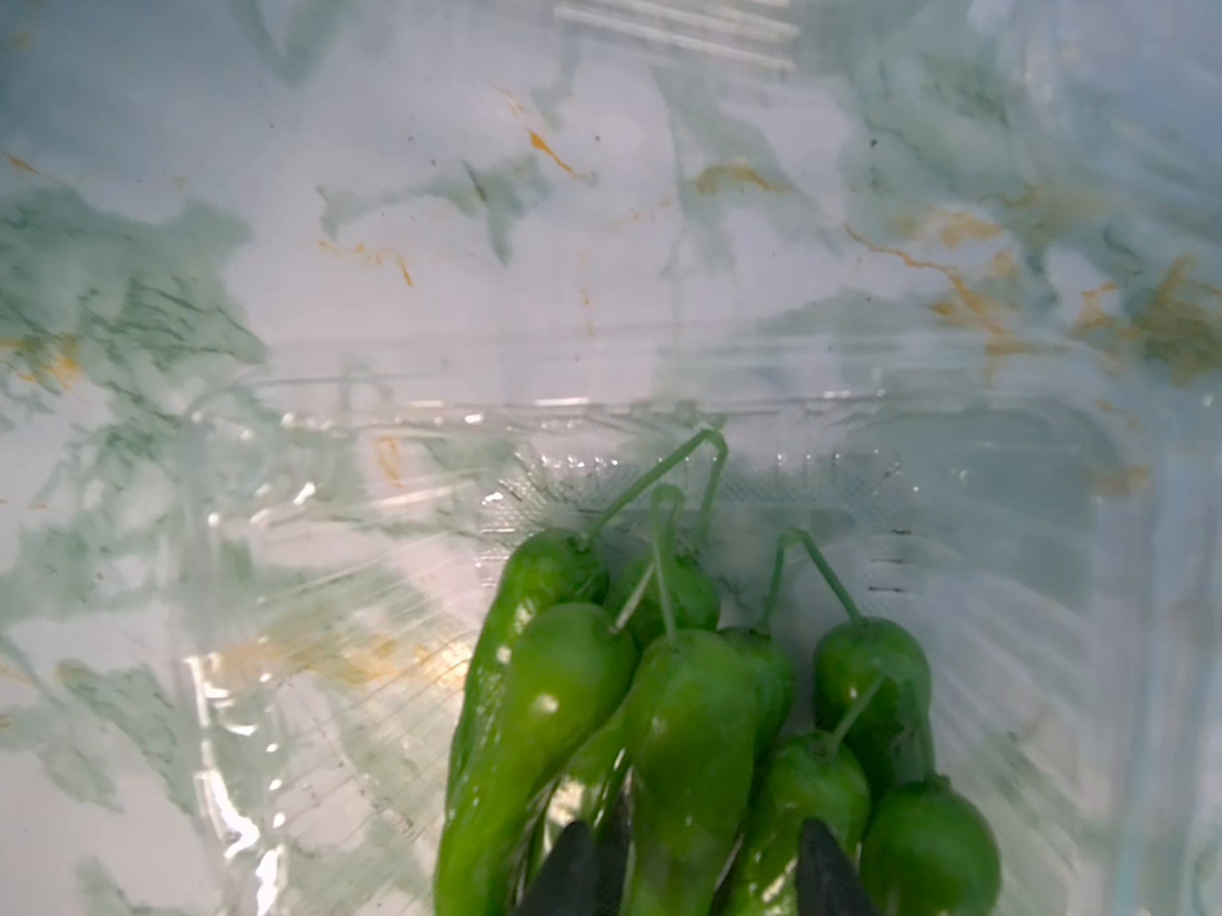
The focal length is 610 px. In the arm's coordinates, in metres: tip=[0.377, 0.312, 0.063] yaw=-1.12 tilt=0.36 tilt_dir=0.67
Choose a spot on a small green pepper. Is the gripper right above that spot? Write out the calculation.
Small green pepper: at (817, 786)
Spot straight below the gripper: (679, 822)
Error right in the picture ≈ 0.023 m
Error up in the picture ≈ 0.002 m
Picture right, in the arm's axes = (cos(yaw), sin(yaw)) = (cos(-1.12), sin(-1.12)) = (0.436, -0.900)
Picture up, in the arm's axes = (-sin(yaw), cos(yaw)) = (0.900, 0.436)
Move = error right × picture right + error up × picture up = 0.023 × (0.436, -0.900) + 0.002 × (0.900, 0.436) = (0.012, -0.020) m
New position = tip + move = (0.377, 0.312) + (0.012, -0.020) = (0.389, 0.292) m
Distance to move = √(0.012² + (-0.020)²) = 0.023 m
Lined up (within 0.02 m)? 0.023 ≥ 0.02, so no
